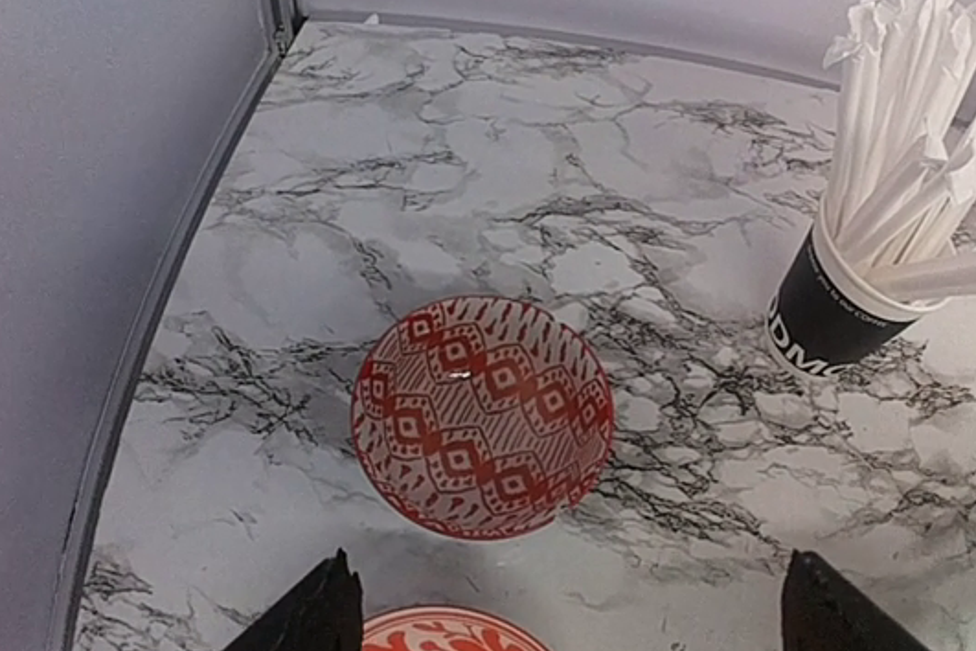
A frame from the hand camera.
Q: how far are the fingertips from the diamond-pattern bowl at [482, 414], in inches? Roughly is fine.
approximately 9in
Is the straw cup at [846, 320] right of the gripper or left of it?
right
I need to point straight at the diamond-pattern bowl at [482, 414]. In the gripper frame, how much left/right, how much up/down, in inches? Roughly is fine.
left: 2in and down: 4in
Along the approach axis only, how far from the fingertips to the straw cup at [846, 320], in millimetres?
approximately 198mm
